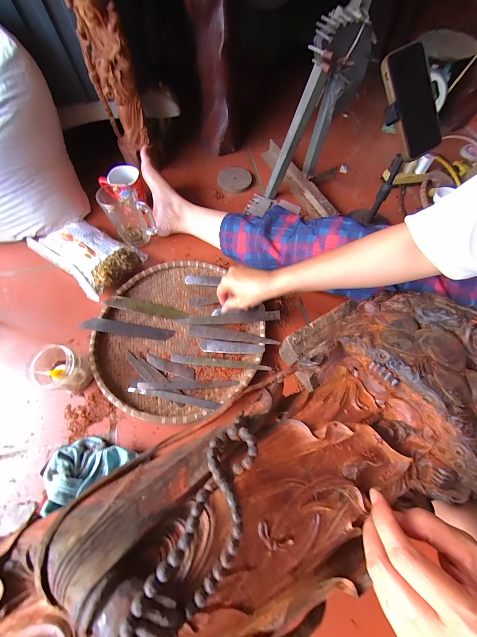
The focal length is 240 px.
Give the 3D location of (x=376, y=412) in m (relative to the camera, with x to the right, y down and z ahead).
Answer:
(0.150, 0.103, 0.265)

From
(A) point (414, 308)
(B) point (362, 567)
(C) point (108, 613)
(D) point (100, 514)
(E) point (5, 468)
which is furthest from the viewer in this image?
(E) point (5, 468)

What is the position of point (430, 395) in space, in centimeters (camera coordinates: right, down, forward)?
(18.4, 7.4, 23.3)

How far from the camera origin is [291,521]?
0.20m

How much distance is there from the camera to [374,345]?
0.28 m

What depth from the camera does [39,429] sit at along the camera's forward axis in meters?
0.44

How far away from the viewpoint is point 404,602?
156 mm

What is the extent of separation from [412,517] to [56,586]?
0.26 meters

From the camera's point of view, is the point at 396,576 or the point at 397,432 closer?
the point at 396,576

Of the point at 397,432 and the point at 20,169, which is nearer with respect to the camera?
the point at 397,432

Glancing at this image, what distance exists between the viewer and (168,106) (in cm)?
70.9

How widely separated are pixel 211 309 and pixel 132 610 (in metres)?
0.44

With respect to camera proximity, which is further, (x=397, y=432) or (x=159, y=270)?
(x=159, y=270)

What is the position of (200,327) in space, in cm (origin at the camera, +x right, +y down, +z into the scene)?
(-7.9, 1.9, 50.7)

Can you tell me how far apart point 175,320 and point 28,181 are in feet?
1.52

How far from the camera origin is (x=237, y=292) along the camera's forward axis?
415 mm

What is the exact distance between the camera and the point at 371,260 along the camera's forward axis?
332mm

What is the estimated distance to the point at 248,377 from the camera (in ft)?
1.46

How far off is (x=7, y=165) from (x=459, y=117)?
1.25 meters

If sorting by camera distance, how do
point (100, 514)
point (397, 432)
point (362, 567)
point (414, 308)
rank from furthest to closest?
point (414, 308)
point (397, 432)
point (362, 567)
point (100, 514)

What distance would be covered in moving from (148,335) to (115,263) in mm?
179

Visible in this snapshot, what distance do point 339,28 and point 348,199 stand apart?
13.68 inches

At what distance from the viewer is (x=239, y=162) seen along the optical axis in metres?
0.74
